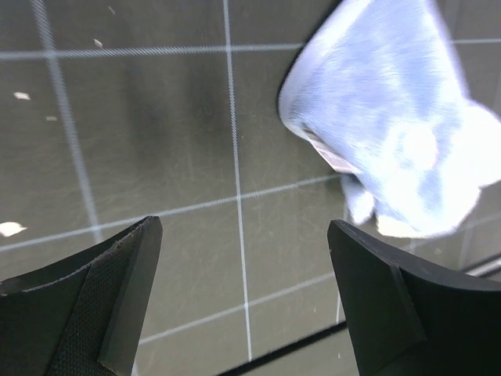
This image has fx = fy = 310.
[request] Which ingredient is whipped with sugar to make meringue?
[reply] Egg whites
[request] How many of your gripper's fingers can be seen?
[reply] Two
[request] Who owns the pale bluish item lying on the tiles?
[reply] Can't tell from the photo
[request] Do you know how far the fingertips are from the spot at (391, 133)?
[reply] ~6 inches
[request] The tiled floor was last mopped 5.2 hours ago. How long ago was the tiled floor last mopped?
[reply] 5.2 hours ago
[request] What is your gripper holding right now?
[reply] Nothing
